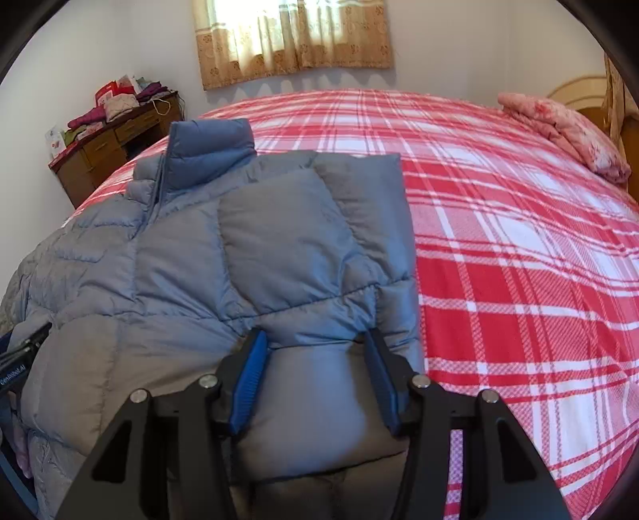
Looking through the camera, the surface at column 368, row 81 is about 56.7 in away.
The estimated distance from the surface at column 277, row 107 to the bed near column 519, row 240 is 28.4 in.
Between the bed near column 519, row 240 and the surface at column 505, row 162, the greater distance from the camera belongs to the surface at column 505, row 162.
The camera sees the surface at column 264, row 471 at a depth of 2.6 in.
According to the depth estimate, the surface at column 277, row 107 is 24.3 in from the camera.
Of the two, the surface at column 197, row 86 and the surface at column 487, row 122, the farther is the surface at column 197, row 86.
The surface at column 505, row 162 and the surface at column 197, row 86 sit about 93.6 in from each other.
